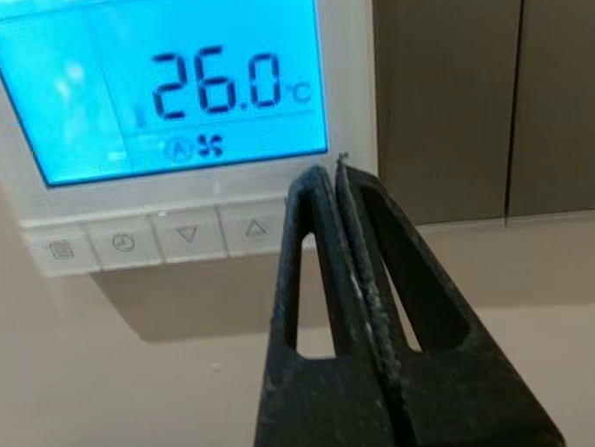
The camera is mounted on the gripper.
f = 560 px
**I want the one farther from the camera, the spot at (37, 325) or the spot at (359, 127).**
The spot at (37, 325)

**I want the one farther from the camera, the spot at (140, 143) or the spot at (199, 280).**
The spot at (199, 280)

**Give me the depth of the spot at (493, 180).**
5.2 inches

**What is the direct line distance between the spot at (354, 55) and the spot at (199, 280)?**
3.2 inches

